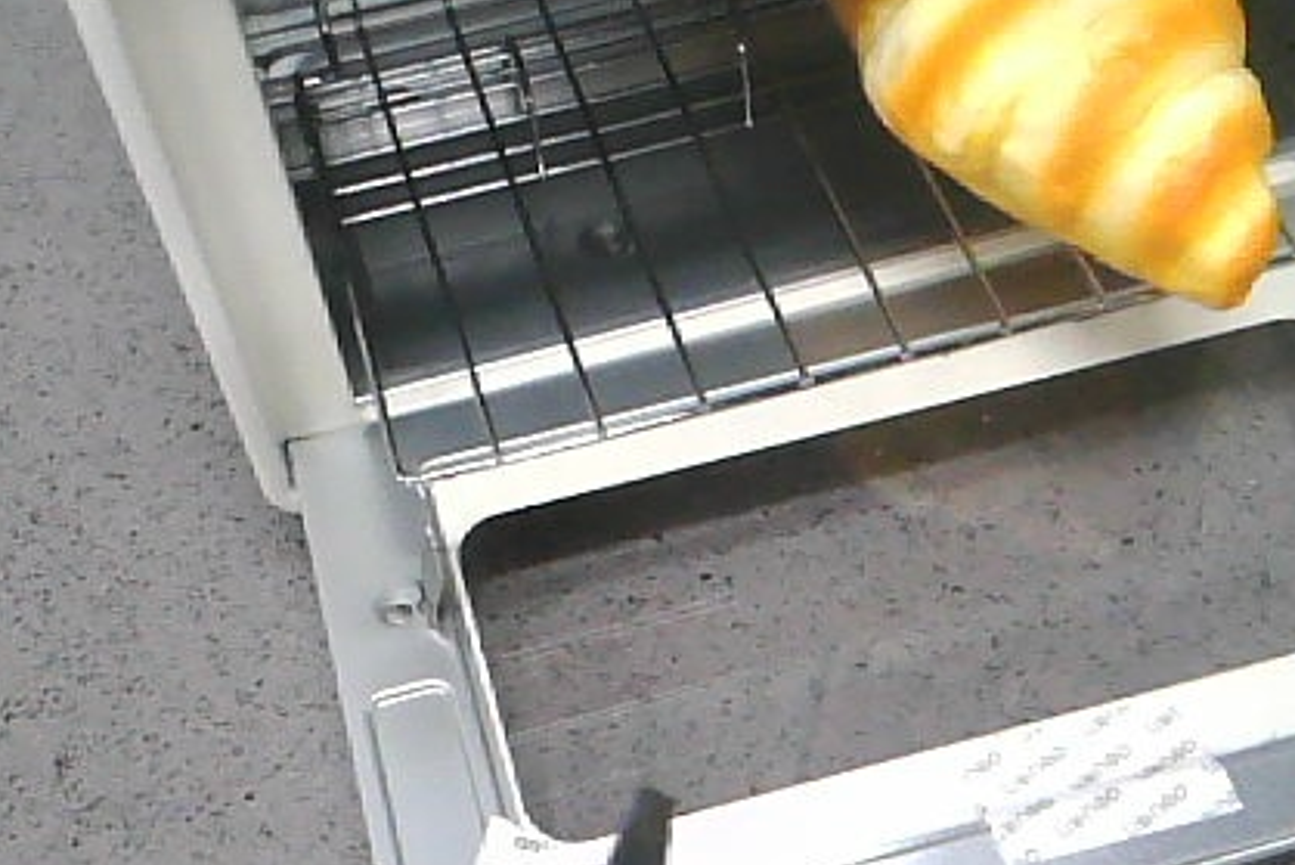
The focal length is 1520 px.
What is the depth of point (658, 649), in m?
0.378
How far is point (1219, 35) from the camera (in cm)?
31.7
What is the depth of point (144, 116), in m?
0.275
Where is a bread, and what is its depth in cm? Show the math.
Pixel: (1073, 116)
Opposite edges: (906, 147), (1271, 147)
Span in the image = 1271 - 906 = 365 px
Real span ≈ 7.5 cm
Distance = focal length · real span / span in the image = 1520 · 7.5 / 365 = 31.2 cm
